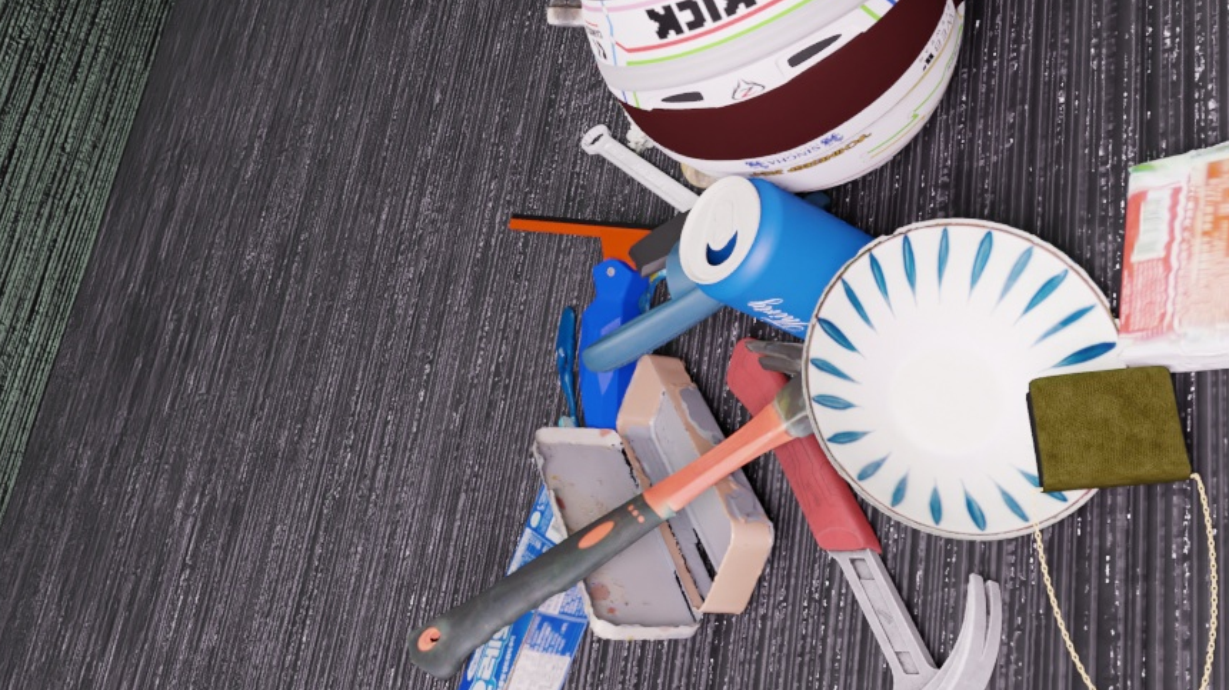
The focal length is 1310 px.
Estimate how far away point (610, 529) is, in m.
0.811
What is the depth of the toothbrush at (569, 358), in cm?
111.1
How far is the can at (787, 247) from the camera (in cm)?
82.4
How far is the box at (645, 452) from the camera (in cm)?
89.7
